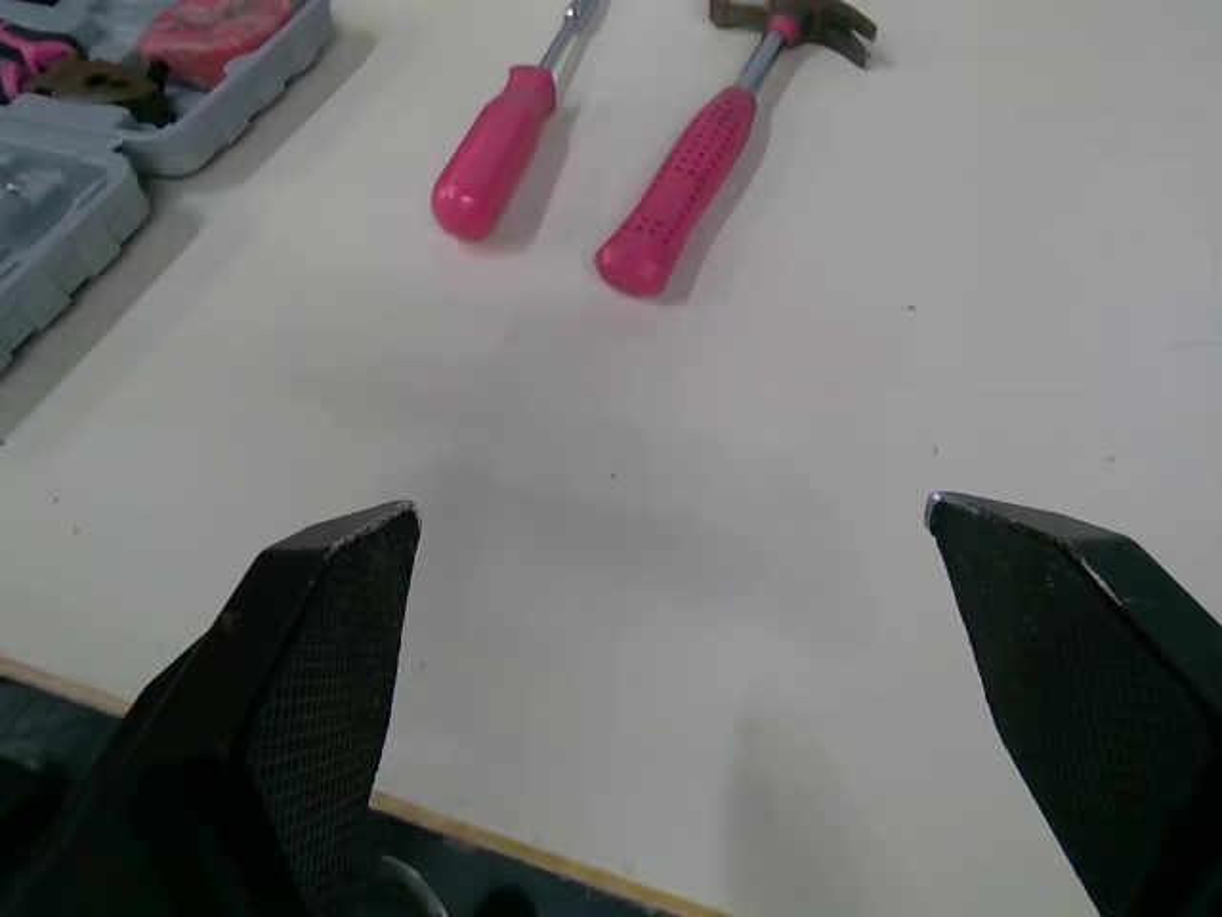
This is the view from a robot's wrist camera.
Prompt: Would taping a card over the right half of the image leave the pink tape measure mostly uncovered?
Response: yes

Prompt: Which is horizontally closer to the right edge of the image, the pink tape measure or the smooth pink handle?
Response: the smooth pink handle

